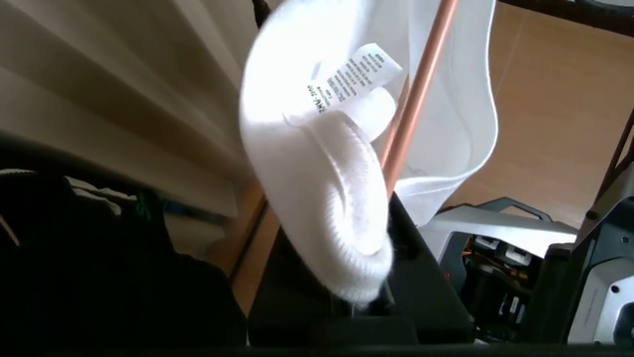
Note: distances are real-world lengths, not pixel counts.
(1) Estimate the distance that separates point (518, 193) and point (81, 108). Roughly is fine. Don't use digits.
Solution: One hundred thirty-five centimetres.
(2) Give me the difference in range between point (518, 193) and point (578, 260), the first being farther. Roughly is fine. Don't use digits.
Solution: Eighty centimetres.
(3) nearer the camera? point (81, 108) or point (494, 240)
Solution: Point (81, 108).
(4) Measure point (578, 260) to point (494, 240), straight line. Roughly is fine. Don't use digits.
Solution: Sixty-two centimetres.
